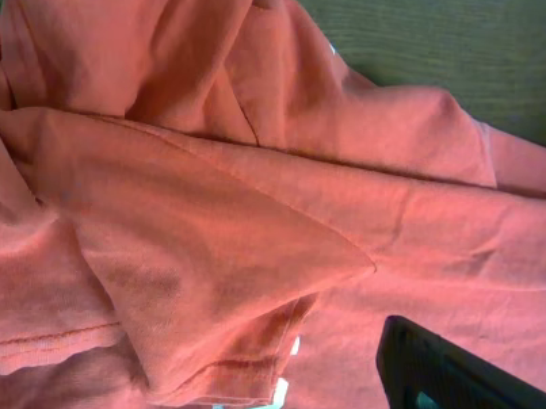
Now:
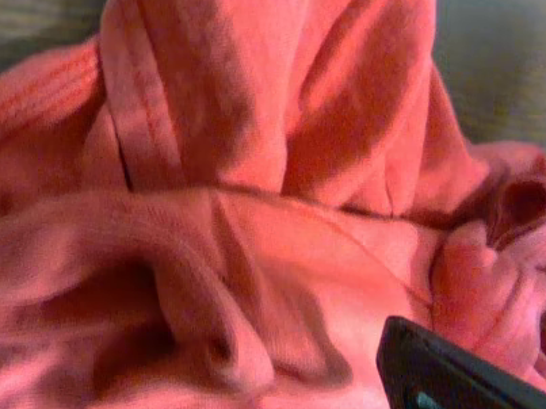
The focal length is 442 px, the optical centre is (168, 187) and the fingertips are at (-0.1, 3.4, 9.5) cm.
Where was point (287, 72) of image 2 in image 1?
[128, 30]
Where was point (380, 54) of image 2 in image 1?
[207, 13]
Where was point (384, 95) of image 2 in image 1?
[208, 44]
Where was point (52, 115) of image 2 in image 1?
out of view
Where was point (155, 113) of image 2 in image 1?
[29, 65]
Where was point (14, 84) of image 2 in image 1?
out of view
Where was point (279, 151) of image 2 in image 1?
[112, 87]
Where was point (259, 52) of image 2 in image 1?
[74, 15]
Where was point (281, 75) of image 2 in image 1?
[95, 32]
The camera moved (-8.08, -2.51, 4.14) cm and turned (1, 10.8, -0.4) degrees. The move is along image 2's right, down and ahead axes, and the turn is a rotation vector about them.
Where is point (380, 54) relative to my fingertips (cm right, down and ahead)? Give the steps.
In image 1: (207, 13)
Lens distortion: small
Corrected for the turn = (207, 13) rotated by (-1, -10.8, 0.4) degrees = (125, 22)
Shift in x = 125 − 380 = -255 px
Pixels from centre = 125 − 168 = -43 px
Depth = (focal length × move right − pixels from centre × move ahead) / shift = (442 × (-8.08) − (-43) × 4.14) / (-255) = (-3571.36 − (-178.02)) / (-255) = -3393.34 / (-255) = 13.3 cm
Right of the camera = (x − centre x) × depth / focal length = (380 − 168) × 13.3 / 442 = 6.4 cm
Down from the camera = (y − centre y) × depth / focal length = (54 − 187) × 13.3 / 442 = -4.0 cm
From the fingertips = (right, down, depth) − fingertips = (6.4, -4.0, 13.3) − (-0.1, 3.4, 9.5) = (6.5, -7.4, 3.8) cm
Would the fingertips close on that exact spot? no
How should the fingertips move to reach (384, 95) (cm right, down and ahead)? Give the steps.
In image 1: (208, 44)
Lens distortion: small
Corrected for the turn = (208, 44) rotated by (-1, -10.8, 0.4) degrees = (125, 52)
Shift in x = 125 − 384 = -259 px
Pixels from centre = 125 − 168 = -43 px
Depth = (focal length × move right − pixels from centre × move ahead) / shift = (442 × (-8.08) − (-43) × 4.14) / (-259) = (-3571.36 − (-178.02)) / (-259) = -3393.34 / (-259) = 13.1 cm
Right of the camera = (x − centre x) × depth / focal length = (384 − 168) × 13.1 / 442 = 6.4 cm
Down from the camera = (y − centre y) × depth / focal length = (95 − 187) × 13.1 / 442 = -2.7 cm
From the fingertips = (right, down, depth) − fingertips = (6.4, -2.7, 13.1) − (-0.1, 3.4, 9.5) = (6.5, -6.1, 3.6) cm
Would the fingertips close on that exact spot? no
